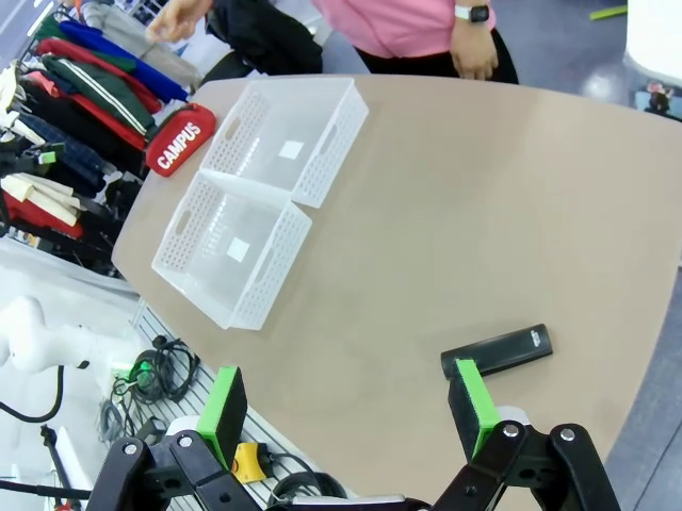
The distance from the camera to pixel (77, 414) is 1523 mm.
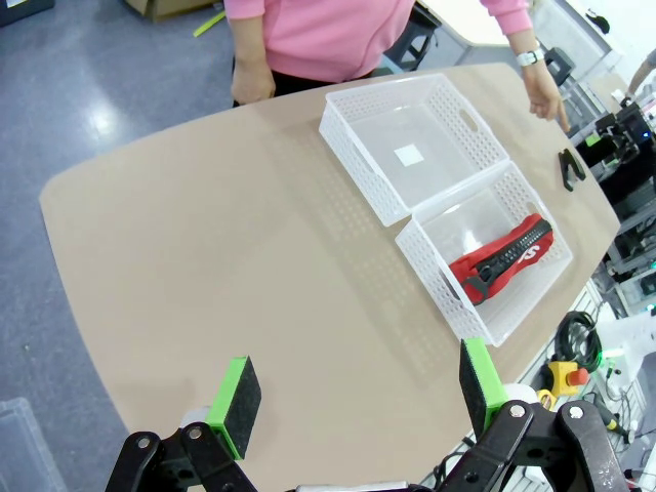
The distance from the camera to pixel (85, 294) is 373 mm.
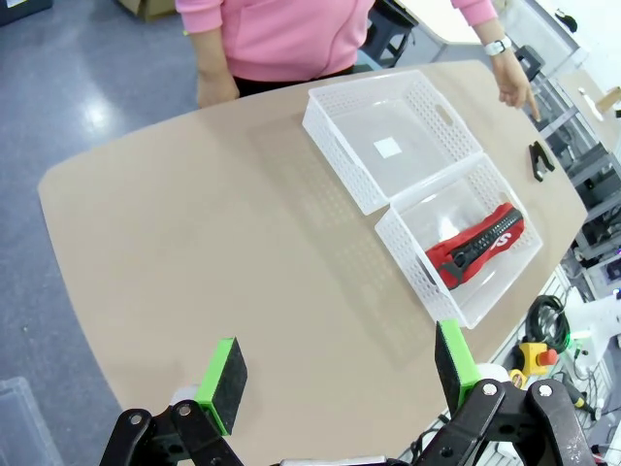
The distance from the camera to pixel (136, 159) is 457 mm.
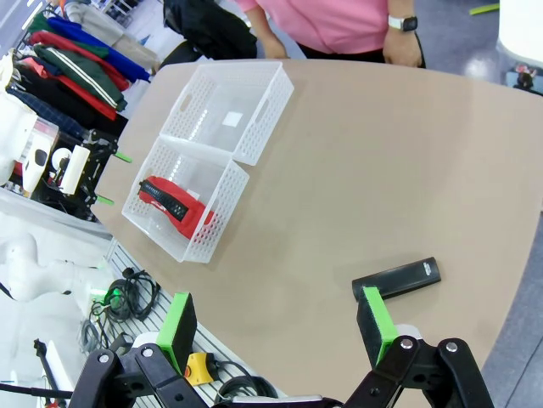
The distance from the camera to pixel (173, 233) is 675 mm.
